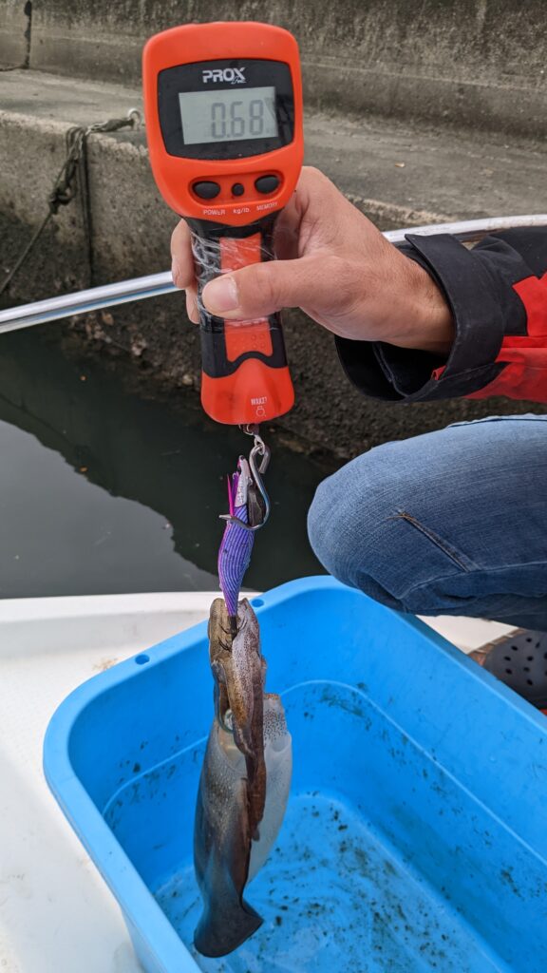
camera-to-lcd display screen distance (centimetres)	55
the orange digital fishing scale z distance from camera (centimetres)	56
sensor-to-point [483, 438] distance (centimetres)	79
the orange digital fishing scale at [228, 185] / the lcd display screen at [228, 115] distance (centimetres)	3
sensor-to-point [480, 800] distance (centimetres)	80
point [243, 732] depth value (centimetres)	59
lens-to-point [287, 171] distance (centimetres)	56
